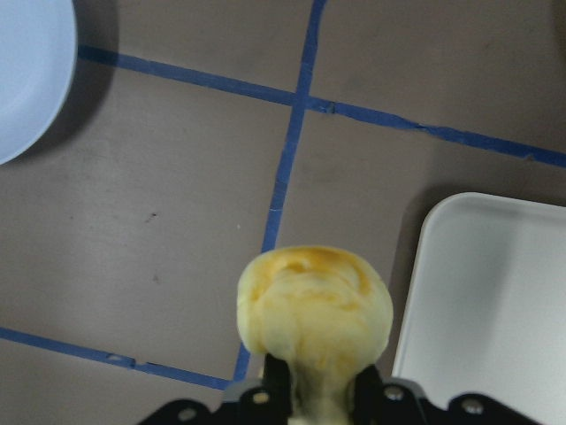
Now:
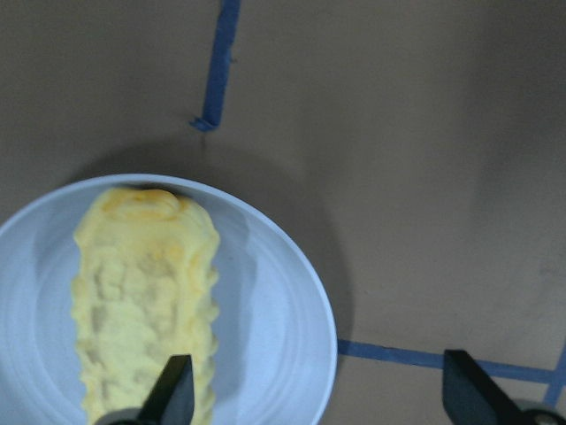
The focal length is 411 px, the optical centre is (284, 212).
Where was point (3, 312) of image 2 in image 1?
out of view
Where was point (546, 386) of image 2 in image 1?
[286, 107]
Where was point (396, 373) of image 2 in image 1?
[155, 85]
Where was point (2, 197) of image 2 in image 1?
out of view
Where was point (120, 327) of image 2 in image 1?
out of view
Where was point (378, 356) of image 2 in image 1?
[139, 67]
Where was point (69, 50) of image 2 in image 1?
out of view
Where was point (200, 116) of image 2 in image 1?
out of view
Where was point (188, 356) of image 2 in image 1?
on the gripper
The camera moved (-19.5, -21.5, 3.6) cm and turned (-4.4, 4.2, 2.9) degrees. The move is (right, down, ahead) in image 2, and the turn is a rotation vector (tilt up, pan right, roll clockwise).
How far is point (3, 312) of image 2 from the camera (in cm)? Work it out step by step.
Same point in image 1: out of view, so can't triangulate
Depth by eye ≈ 22.4 cm
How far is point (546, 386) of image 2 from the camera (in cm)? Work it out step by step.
Same point in image 1: (286, 107)
Lens distortion: small
Corrected for the turn = (286, 107) rotated by (4.4, -4.2, -2.9) degrees = (249, 73)
Parallax in y = 73 - 386 = -313 px
Pixels from centre = 73 - 212 = -139 px
Depth = (focal length · move down - pixels from centre · move ahead) / parallax = (411 · (-21.5) - (-139) · 3.6) / (-313) = (-8836.5 - (-500.4)) / (-313) = -8336.1 / (-313) = 26.6 cm
